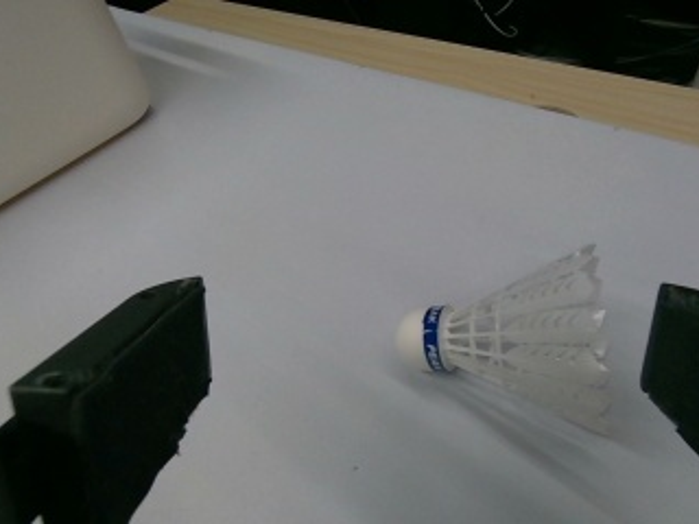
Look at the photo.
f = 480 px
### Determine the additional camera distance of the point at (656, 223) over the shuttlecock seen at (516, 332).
2.7 in

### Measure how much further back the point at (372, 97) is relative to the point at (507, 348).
7.3 in

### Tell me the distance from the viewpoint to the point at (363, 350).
8.3 in

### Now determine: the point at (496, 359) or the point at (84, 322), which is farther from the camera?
the point at (84, 322)

